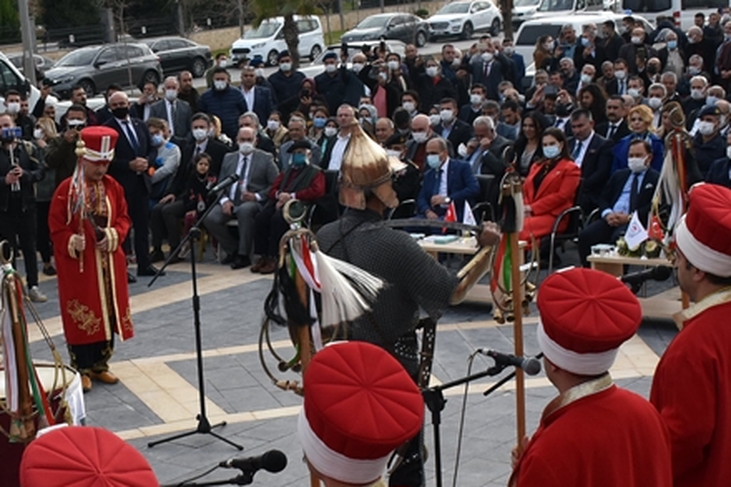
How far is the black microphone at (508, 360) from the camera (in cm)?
549.6
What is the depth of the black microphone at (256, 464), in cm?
444.5
